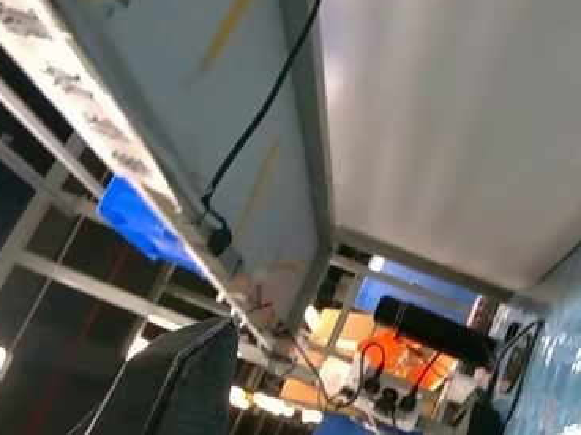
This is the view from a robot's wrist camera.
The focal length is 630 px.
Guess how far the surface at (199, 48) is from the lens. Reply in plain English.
The distance between the lens and the surface at (199, 48) is 49.5 cm.

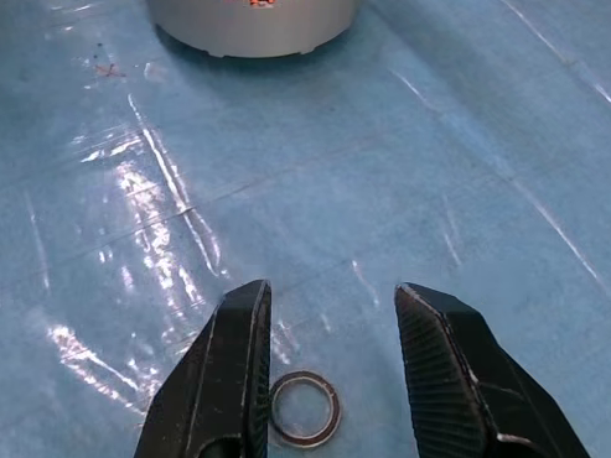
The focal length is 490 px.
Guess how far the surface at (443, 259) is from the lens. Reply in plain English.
The distance between the lens and the surface at (443, 259) is 15.7 cm.

